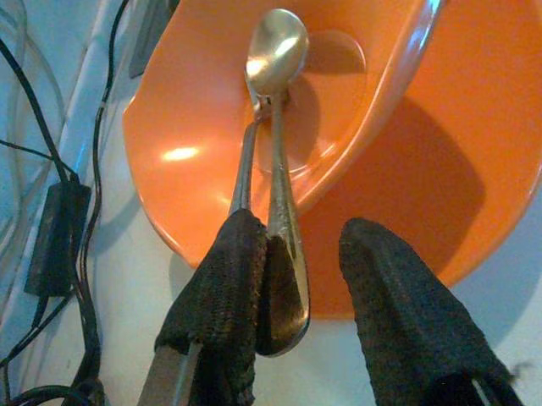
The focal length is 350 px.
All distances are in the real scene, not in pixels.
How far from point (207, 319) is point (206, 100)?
191 millimetres

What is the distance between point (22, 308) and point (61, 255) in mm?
84

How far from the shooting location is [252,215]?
0.10 metres

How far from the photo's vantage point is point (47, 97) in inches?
16.33

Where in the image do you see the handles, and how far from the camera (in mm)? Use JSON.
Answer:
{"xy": [280, 245], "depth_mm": 95}

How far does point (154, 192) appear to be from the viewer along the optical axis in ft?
0.62

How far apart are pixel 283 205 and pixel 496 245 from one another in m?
0.07

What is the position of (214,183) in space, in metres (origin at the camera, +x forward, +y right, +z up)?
(0.195, -0.032, 0.011)

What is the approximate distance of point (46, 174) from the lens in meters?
0.41

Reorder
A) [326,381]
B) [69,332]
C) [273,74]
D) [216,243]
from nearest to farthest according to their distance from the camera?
1. [216,243]
2. [326,381]
3. [273,74]
4. [69,332]

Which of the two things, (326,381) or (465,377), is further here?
(326,381)

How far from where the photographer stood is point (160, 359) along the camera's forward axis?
6.0cm

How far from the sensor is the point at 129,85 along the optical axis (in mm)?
417

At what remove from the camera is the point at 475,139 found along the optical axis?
120mm

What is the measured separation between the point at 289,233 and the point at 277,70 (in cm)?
11.5

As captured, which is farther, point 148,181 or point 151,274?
point 151,274

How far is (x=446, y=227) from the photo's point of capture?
11.9cm

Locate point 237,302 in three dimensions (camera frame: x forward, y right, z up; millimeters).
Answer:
(66, -7, -19)
